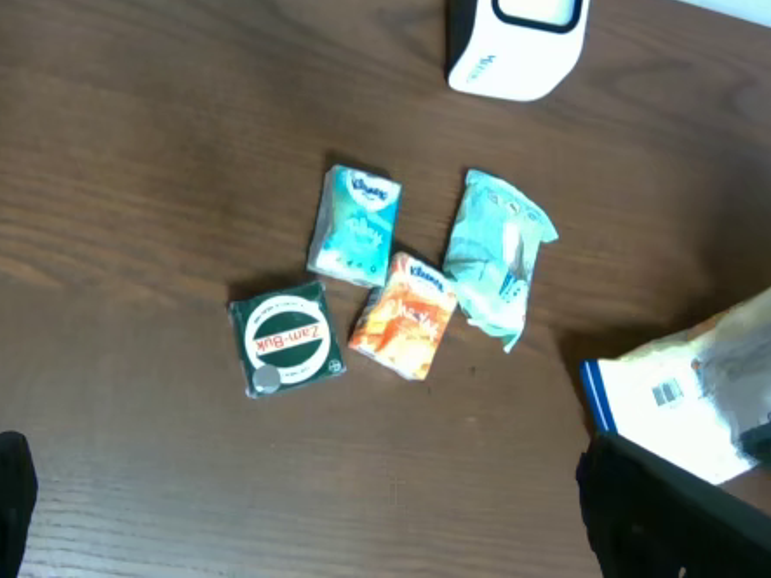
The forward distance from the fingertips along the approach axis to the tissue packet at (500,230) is 30 cm.
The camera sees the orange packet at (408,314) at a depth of 38 cm.
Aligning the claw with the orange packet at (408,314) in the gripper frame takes 7 cm right and 12 cm down.
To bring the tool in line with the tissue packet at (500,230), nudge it right.
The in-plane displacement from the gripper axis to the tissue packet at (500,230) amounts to 14 cm right and 8 cm down.
